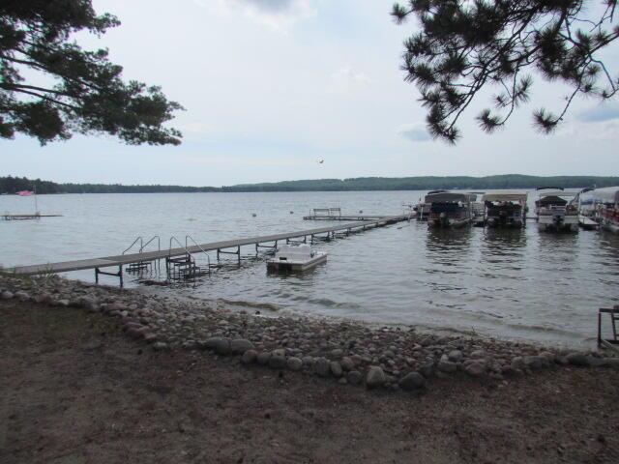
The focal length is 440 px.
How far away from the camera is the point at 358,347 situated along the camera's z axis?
617cm

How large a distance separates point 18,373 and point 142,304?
4660 mm

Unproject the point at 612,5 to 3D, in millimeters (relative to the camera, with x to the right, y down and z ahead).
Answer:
(2883, -2157, 4223)

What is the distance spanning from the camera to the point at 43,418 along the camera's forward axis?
12.6ft

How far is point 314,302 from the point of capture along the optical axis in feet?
43.5

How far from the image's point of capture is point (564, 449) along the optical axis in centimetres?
350

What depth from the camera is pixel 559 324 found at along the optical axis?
34.7ft

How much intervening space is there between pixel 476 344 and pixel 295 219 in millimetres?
52381

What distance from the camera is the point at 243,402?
4.25 meters

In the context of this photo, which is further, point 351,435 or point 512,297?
point 512,297

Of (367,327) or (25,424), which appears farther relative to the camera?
(367,327)

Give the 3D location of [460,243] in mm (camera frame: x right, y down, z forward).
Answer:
(10056, 739, 29500)

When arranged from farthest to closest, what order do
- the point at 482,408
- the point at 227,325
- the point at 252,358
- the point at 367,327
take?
the point at 367,327
the point at 227,325
the point at 252,358
the point at 482,408

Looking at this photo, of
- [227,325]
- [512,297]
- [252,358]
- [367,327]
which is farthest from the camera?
[512,297]

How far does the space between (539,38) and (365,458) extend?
4459 millimetres

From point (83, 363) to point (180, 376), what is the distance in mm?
1187

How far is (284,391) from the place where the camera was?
4508 millimetres

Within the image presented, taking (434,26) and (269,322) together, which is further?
(269,322)

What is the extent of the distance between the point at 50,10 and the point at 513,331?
437 inches

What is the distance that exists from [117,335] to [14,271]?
30.4 ft

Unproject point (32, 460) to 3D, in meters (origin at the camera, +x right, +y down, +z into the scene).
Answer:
(-2.01, 1.66, 3.22)

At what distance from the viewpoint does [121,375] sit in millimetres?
4766

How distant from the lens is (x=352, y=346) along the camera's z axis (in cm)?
623
